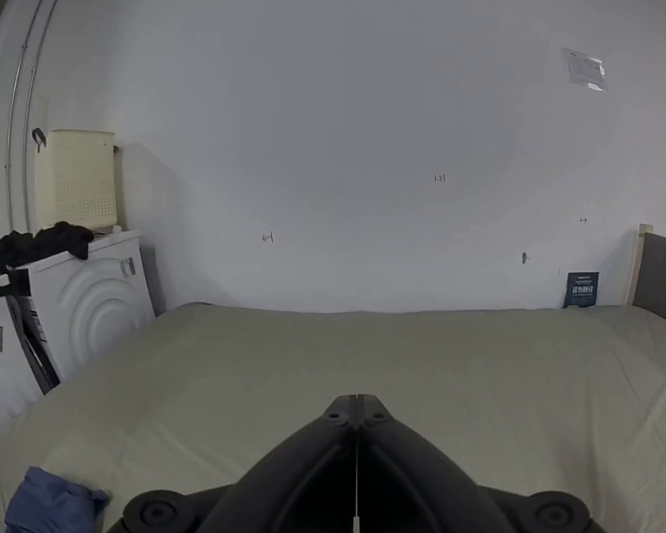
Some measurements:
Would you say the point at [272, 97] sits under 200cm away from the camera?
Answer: Yes
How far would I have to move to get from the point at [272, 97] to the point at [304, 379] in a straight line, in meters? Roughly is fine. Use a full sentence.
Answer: The Euclidean distance from the point at [272, 97] to the point at [304, 379] measures 0.96m.
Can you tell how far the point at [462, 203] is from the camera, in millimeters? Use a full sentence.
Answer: In camera coordinates, the point at [462, 203] has a depth of 904mm.
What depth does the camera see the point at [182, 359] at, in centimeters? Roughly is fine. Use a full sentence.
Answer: The point at [182, 359] sits 71cm from the camera.
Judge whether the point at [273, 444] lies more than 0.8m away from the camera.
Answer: No
